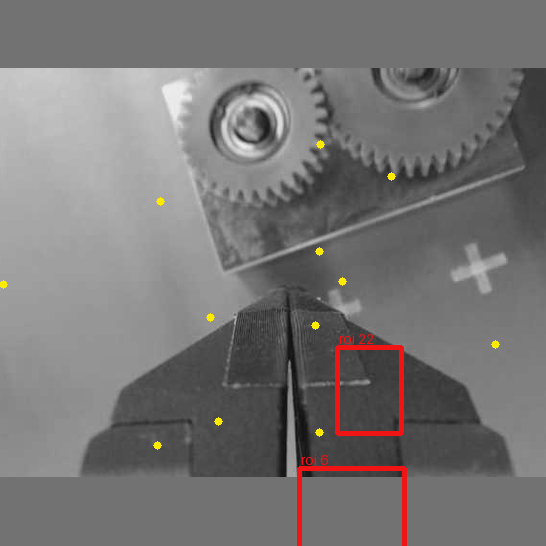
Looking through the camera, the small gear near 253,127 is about 0.246 meters away.
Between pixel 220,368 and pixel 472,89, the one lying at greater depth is pixel 472,89.
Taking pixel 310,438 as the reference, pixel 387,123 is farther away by 0.157 meters.
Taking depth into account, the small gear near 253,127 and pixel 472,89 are 0.085 meters apart.
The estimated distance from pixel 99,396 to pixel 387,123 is 0.203 meters.
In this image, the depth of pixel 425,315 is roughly 0.298 meters.
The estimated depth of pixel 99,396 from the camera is 0.329 meters.
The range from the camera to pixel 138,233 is 0.325 meters.
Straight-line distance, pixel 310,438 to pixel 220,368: 0.020 meters.
